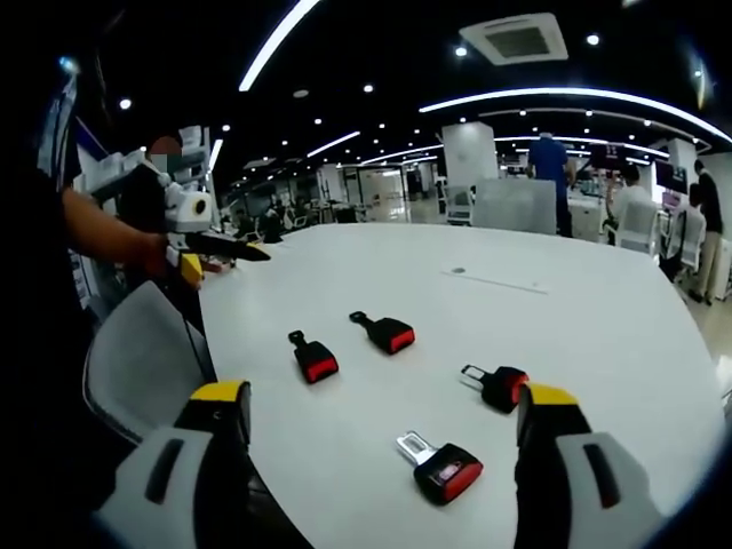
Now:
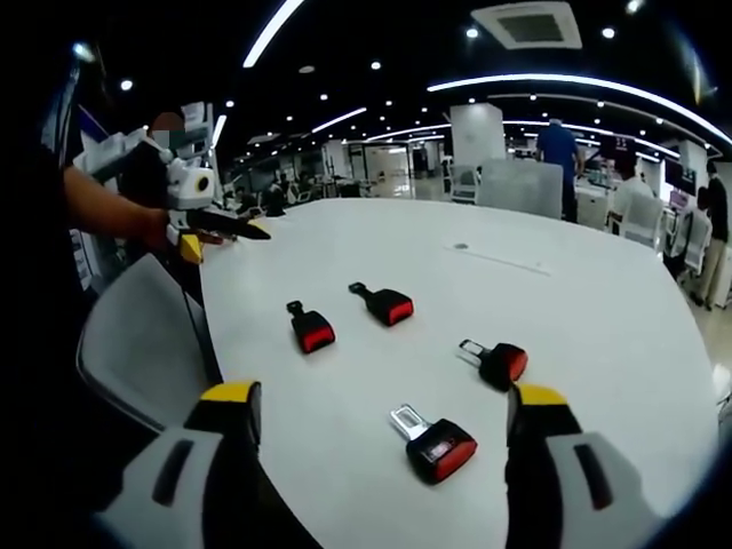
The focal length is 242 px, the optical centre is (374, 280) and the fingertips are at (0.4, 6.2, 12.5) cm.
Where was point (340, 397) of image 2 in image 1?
[346, 426]
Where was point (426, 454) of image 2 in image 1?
[433, 478]
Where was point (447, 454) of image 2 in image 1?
[454, 476]
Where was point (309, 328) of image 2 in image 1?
[312, 359]
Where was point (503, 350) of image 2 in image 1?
[505, 373]
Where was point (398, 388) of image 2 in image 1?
[403, 415]
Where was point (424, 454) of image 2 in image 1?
[432, 478]
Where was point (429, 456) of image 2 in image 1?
[437, 479]
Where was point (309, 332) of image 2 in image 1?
[312, 362]
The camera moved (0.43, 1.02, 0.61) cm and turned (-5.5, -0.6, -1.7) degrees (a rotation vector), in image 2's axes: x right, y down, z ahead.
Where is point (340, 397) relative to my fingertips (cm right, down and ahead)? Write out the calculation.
Match in image 1: (346, 426)
Lens distortion: too large to triangulate
Estimated depth: about 24.6 cm
Right of the camera: about -3.8 cm
Down from the camera: about 13.0 cm
Offset = (right, down, depth) - fingertips = (-3.8, 13.0, 24.6) - (0.4, 6.2, 12.5) = (-4.2, 6.8, 12.1) cm
Would closing now pinch that exact spot? no
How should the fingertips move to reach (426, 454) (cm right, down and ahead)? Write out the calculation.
Match in image 1: (433, 478)
Lens distortion: too large to triangulate
Estimated depth: about 15.2 cm
Right of the camera: about 4.1 cm
Down from the camera: about 13.8 cm
Offset = (right, down, depth) - fingertips = (4.1, 13.8, 15.2) - (0.4, 6.2, 12.5) = (3.7, 7.6, 2.7) cm
Would closing now pinch that exact spot? no
